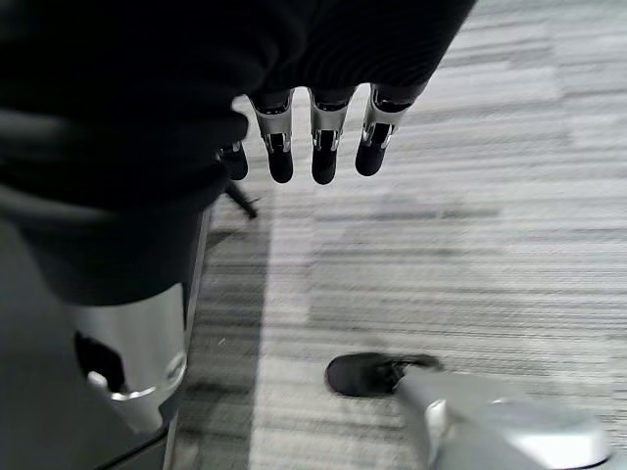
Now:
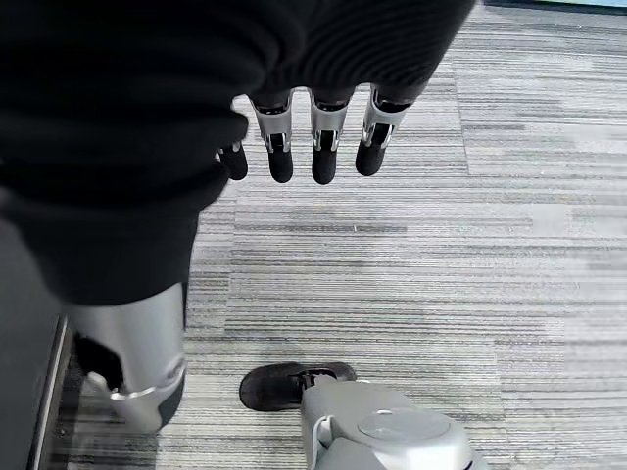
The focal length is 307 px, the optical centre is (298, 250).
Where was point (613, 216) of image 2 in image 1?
out of view
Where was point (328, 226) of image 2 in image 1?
[410, 214]
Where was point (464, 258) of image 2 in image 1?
[570, 243]
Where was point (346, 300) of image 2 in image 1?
[431, 290]
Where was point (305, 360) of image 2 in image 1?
[389, 351]
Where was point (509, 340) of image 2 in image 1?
[623, 335]
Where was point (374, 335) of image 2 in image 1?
[464, 328]
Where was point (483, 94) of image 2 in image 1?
[587, 56]
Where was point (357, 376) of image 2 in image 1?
[445, 370]
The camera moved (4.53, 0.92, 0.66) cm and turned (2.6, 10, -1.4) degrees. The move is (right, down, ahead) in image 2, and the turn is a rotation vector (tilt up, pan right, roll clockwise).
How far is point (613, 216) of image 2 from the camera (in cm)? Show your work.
In image 1: out of view, so can't triangulate
Depth ≈ 57.4 cm
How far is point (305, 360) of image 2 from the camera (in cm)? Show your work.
In image 1: (389, 351)
Lens distortion: small
Without the rotation = (389, 351) rotated by (-2.6, -10, 1.4) degrees = (331, 364)
Parallax in x = 331 − 305 = 26 px
Pixels from centre = 331 − 298 = 33 px
Depth = (focal length × move right − pixels from centre × move ahead) ÷ parallax = (307 × 4.53 − 33 × 0.66) ÷ 26 = (1390.71 − 21.78) ÷ 26 = 1368.93 ÷ 26 = 52.7 cm
